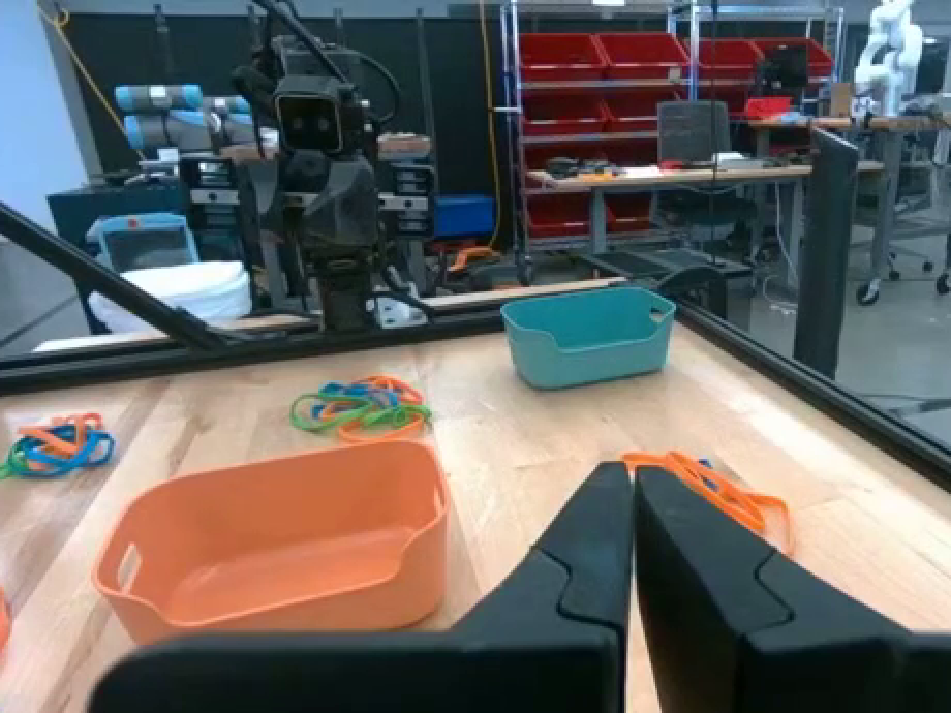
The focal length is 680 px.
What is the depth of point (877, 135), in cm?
333.5
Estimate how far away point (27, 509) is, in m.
0.444
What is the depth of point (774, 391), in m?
0.583
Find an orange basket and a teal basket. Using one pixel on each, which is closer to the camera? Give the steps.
Orange basket: at (292, 544), depth ~ 38.3 cm
Teal basket: at (615, 323), depth ~ 69.9 cm
Compare the depths: 38.3 < 69.9
Answer: orange basket
